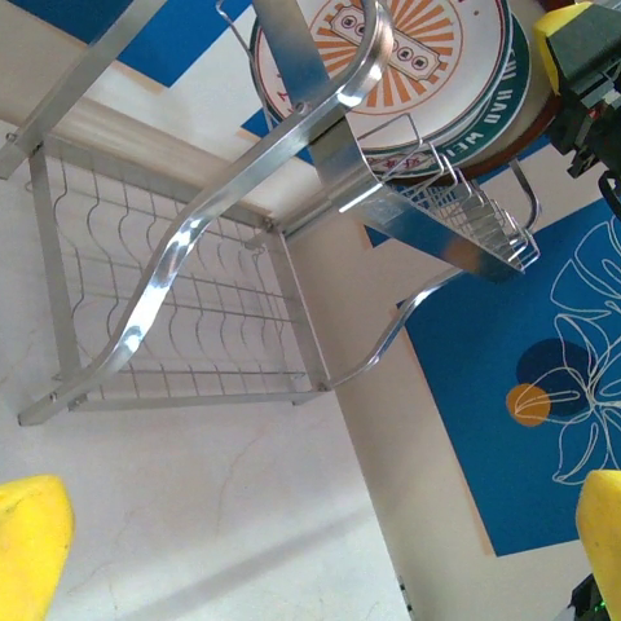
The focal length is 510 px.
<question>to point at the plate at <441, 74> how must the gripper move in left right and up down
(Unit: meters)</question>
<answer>Right 0.083 meters and up 0.067 meters</answer>
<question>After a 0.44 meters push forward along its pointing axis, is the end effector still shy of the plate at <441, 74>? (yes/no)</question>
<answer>No</answer>
